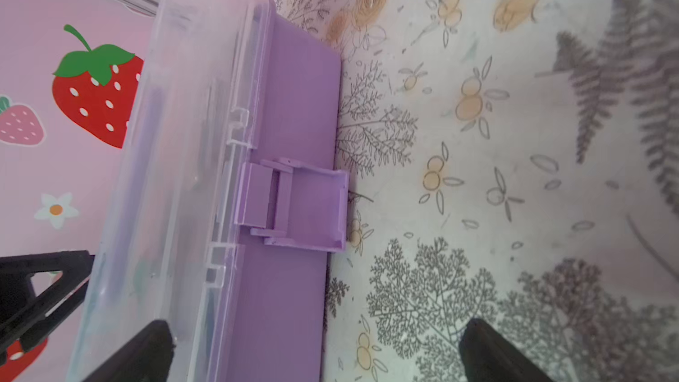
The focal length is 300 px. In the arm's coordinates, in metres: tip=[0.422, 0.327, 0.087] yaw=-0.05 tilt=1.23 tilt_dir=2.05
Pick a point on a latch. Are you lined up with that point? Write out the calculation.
Latch: pixel (293, 206)
Going straight down, the gripper lands at: (445, 336)
Offset right in the picture ≈ -0.060 m
Offset up in the picture ≈ 0.065 m
Picture right, in the arm's axes = (cos(yaw), sin(yaw)) = (cos(-0.05), sin(-0.05)) = (0.999, -0.050)
Picture up, in the arm's axes = (-sin(yaw), cos(yaw)) = (0.050, 0.999)
Move = offset right · picture right + offset up · picture up = -0.060 · (0.999, -0.050) + 0.065 · (0.050, 0.999) = (-0.057, 0.068) m
New position = tip + move = (0.422, 0.327) + (-0.057, 0.068) = (0.365, 0.395) m
Distance to move = √((-0.057)² + 0.068²) = 0.089 m
Lined up (within 0.02 m)? 0.089 ≥ 0.02, so no
